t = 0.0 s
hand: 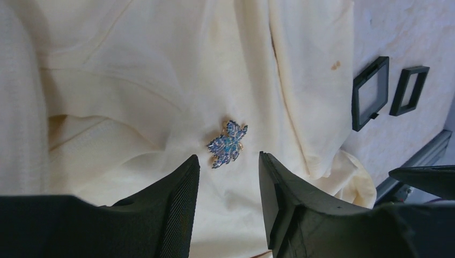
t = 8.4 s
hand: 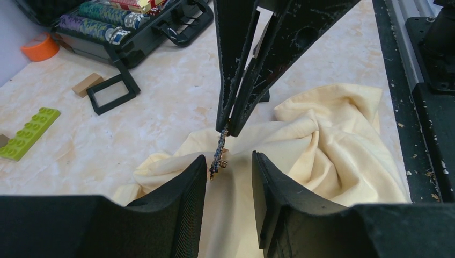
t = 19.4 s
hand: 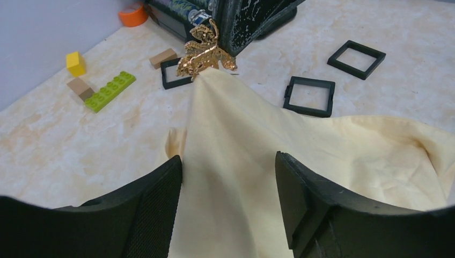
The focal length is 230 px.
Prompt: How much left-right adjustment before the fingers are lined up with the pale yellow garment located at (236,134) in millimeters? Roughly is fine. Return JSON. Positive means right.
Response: {"right_mm": 3}

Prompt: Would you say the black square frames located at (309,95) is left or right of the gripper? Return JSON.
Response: {"value": "right"}

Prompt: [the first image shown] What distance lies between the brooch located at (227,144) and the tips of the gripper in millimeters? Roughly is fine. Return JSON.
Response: {"value_mm": 36}

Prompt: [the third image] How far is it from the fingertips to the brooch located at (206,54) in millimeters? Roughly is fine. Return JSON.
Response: {"value_mm": 66}

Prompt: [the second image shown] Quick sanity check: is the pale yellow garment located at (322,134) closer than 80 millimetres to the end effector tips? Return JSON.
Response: {"value": false}

